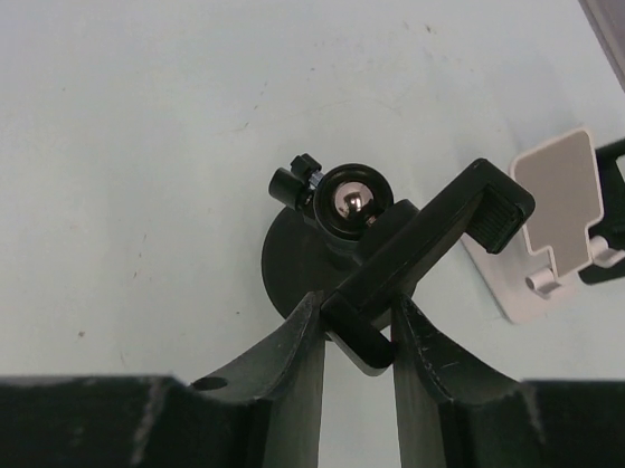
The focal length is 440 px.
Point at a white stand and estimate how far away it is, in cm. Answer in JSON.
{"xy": [532, 275], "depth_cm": 29.7}
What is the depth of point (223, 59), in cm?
40.7
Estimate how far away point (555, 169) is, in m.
0.276
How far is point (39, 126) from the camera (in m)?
0.372
